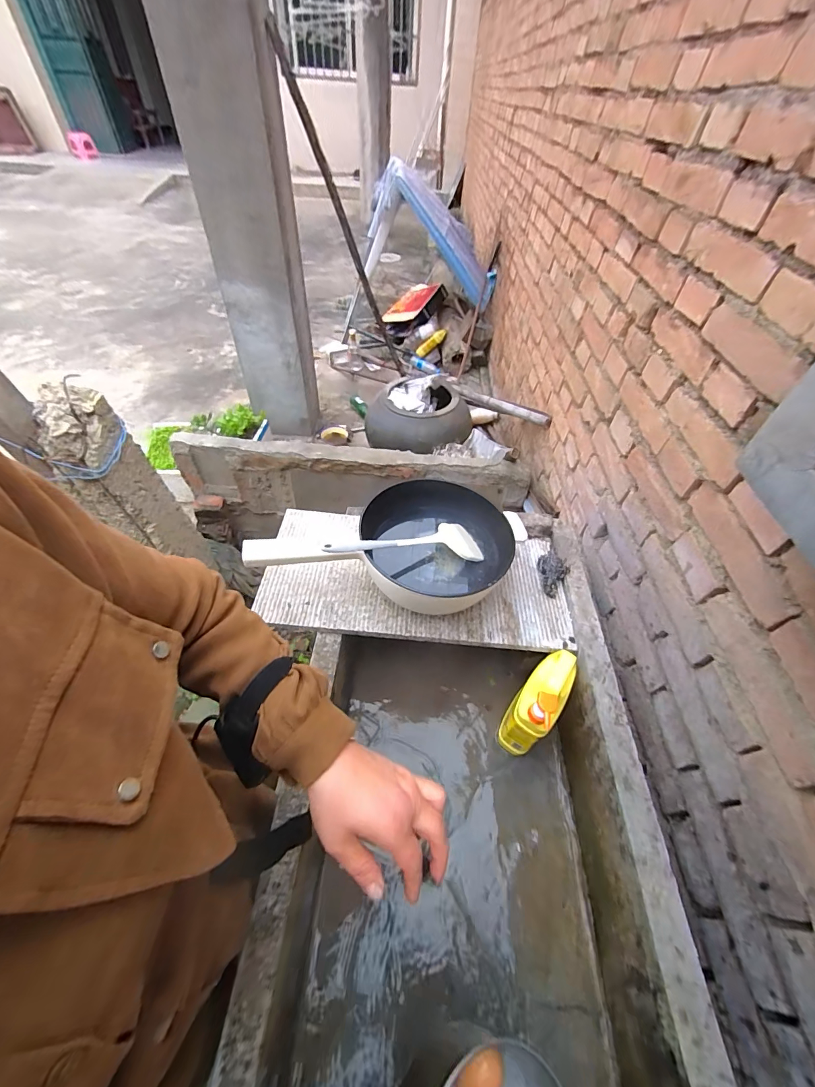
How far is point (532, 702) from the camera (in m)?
0.682
